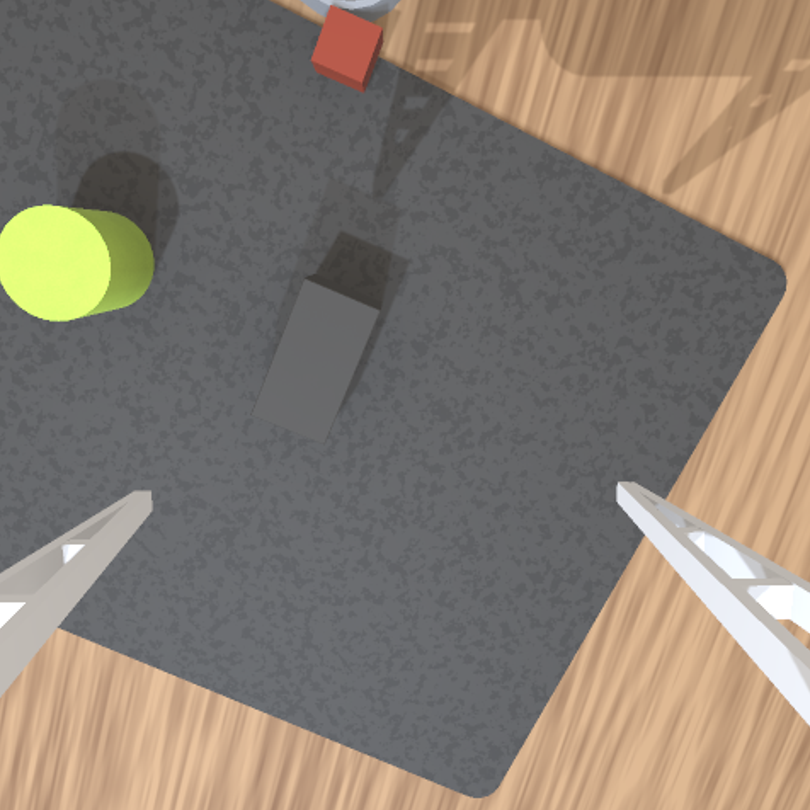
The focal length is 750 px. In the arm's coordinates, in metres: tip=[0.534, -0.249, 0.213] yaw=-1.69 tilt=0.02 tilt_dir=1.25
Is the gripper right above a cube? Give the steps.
Cube: pixel (347, 48)
Going straight down, the gripper lands at: (390, 372)
Gap right in the picture ≈ -0.014 m
Gap up in the picture ≈ 0.121 m
Picture right, in the arm's axes = (cos(yaw), sin(yaw)) = (cos(-1.69), sin(-1.69)) = (-0.119, -0.993)
Picture up, in the arm's axes = (-sin(yaw), cos(yaw)) = (0.993, -0.119)
Move = gap right · picture right + gap up · picture up = -0.014 · (-0.119, -0.993) + 0.121 · (0.993, -0.119) = (0.122, 0.000) m
Target = tip + move = (0.534, -0.249) + (0.122, 0.000) = (0.656, -0.249) m
Distance to move = √(0.122² + 0.000²) = 0.122 m
Lined up (within 0.02 m)? 0.122 ≥ 0.02, so no
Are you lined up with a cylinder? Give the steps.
Cylinder: pixel (72, 261)
Going straight down, the gripper lands at: (390, 372)
Gap right in the picture ≈ -0.108 m
Gap up in the picture ≈ 0.047 m
Picture right, in the arm's axes = (cos(yaw), sin(yaw)) = (cos(-1.69), sin(-1.69)) = (-0.119, -0.993)
Picture up, in the arm's axes = (-sin(yaw), cos(yaw)) = (0.993, -0.119)
Move = gap right · picture right + gap up · picture up = -0.108 · (-0.119, -0.993) + 0.047 · (0.993, -0.119) = (0.060, 0.102) m
Target = tip + move = (0.534, -0.249) + (0.060, 0.102) = (0.594, -0.147) m
Distance to move = √(0.060² + 0.102²) = 0.118 m
Lined up (within 0.02 m)? 0.118 ≥ 0.02, so no
